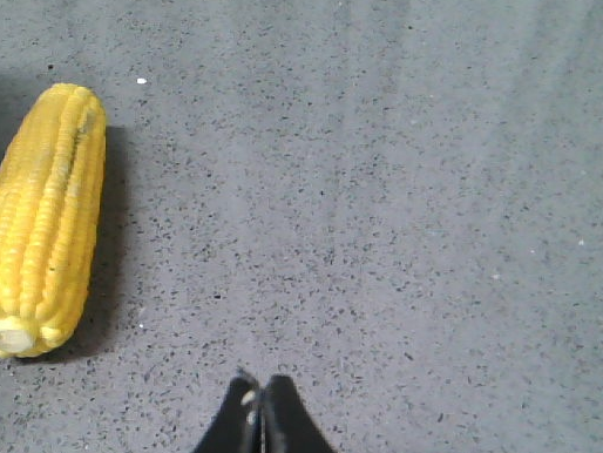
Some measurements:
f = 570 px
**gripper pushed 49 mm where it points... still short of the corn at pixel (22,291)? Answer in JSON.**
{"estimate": true}

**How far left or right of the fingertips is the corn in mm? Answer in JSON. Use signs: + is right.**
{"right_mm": -89}

